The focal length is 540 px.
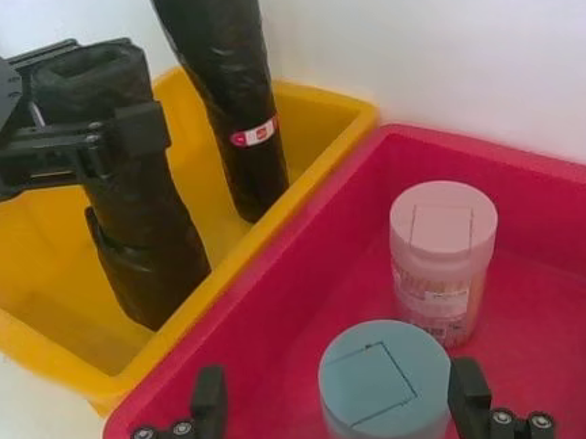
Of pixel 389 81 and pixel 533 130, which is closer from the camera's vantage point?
pixel 533 130

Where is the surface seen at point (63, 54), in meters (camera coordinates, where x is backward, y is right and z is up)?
(-0.242, -0.100, 0.071)

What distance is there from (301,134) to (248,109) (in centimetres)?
8.0

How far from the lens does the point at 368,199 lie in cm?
32.6

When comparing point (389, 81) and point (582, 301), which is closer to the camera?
point (582, 301)

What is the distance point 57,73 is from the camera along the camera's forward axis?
9.04 inches

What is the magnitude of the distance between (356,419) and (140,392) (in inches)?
3.56

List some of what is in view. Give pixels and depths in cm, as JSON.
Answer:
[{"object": "small red-and-white label", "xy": [254, 137], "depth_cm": 33.4}, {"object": "blue-lidded jar", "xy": [383, 388], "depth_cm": 18.5}, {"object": "pink-lidded jar", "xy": [440, 260], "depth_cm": 23.5}, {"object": "bag", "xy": [140, 233], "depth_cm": 26.1}]

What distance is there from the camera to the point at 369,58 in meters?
0.34

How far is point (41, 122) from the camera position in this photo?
0.22m

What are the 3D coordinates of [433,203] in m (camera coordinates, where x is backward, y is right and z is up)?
(-0.254, 0.067, 0.007)

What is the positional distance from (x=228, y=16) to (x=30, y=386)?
0.772ft

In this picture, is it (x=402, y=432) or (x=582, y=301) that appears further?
(x=582, y=301)

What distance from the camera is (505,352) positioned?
10.90 inches

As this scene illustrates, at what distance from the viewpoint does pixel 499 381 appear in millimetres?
266

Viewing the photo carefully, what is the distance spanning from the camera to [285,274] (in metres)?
0.27

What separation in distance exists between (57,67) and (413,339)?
18.4 cm

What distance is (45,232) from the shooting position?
0.36 metres
